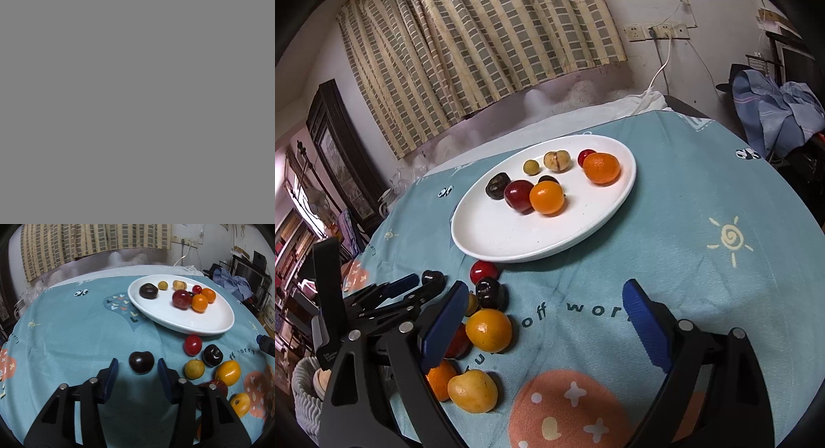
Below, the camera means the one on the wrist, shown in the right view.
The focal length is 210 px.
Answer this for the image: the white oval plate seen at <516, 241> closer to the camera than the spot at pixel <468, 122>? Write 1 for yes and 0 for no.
1
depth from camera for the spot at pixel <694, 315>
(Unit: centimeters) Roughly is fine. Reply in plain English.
Estimated at 11 cm.
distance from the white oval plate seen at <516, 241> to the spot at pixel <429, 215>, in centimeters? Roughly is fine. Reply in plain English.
I get 28 cm.
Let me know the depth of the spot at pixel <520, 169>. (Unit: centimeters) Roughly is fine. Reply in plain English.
36 cm from the camera.
